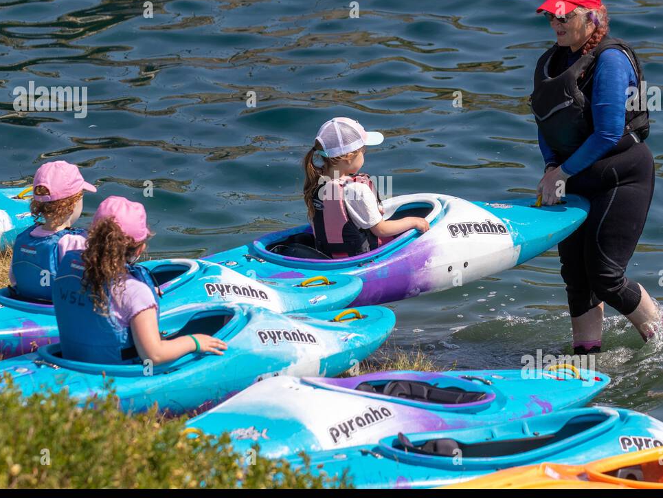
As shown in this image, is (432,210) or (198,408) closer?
(198,408)

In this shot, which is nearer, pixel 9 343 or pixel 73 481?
pixel 73 481

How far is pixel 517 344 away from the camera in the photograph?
17.1m

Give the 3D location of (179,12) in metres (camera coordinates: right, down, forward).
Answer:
(-2.23, -3.48, 31.11)

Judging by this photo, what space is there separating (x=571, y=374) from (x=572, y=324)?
6.71ft

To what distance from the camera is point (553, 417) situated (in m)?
11.5

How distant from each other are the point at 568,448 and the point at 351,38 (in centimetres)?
1951

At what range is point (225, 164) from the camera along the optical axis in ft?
77.1

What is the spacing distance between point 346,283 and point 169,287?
59.9 inches

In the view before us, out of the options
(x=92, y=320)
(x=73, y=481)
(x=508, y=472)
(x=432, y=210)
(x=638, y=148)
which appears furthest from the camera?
(x=432, y=210)

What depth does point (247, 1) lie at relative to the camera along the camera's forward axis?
31643mm

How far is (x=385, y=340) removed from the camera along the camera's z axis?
46.7 ft

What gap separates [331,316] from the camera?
47.6ft

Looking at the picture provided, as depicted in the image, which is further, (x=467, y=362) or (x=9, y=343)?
(x=467, y=362)

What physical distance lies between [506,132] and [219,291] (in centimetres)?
1086

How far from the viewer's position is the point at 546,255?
20793 mm

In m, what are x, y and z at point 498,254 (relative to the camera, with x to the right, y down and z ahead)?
(1.30, 0.05, 16.43)

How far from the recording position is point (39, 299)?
13.8 meters

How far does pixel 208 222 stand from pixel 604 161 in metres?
7.60

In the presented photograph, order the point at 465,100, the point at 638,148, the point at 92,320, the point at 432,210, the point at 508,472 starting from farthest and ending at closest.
the point at 465,100
the point at 432,210
the point at 638,148
the point at 92,320
the point at 508,472

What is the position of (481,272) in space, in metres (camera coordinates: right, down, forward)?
(1.17, 0.18, 16.59)

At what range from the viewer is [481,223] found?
16487 mm

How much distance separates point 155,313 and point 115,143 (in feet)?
42.1
